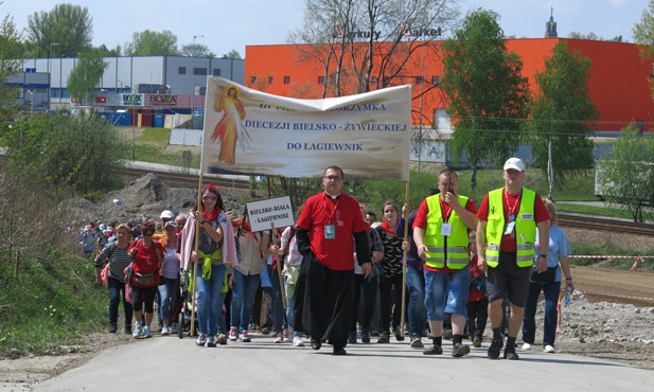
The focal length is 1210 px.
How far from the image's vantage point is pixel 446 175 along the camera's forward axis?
1341 cm

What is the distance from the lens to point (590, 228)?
46531 millimetres

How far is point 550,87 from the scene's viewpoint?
69.8 meters

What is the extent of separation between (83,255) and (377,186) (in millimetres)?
20699

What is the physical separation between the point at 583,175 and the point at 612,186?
20.1 metres

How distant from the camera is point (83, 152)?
181ft

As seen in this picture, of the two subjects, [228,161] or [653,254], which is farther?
[653,254]

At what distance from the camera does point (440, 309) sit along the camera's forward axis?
13469 mm

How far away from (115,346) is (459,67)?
58.3m

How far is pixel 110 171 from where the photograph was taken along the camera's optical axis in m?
57.7

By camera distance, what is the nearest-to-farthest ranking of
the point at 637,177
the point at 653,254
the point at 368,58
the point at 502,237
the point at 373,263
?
1. the point at 502,237
2. the point at 373,263
3. the point at 653,254
4. the point at 637,177
5. the point at 368,58

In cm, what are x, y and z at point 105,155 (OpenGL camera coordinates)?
(-1035, 191, -5662)

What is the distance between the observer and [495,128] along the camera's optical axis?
7119 centimetres

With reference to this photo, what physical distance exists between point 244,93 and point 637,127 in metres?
59.7

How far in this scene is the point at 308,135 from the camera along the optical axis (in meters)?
16.0

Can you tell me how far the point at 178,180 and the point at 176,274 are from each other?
1816 inches

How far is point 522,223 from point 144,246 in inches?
242

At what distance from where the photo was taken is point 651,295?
102ft

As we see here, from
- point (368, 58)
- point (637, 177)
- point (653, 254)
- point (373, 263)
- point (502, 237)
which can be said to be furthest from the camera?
point (368, 58)

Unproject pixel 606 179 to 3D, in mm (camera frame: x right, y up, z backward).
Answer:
(12497, 734, -54125)

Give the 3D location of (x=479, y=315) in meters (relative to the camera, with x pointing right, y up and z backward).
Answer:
(2.05, -1.60, -16.28)

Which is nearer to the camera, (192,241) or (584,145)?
(192,241)

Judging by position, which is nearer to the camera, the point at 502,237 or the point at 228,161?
the point at 502,237
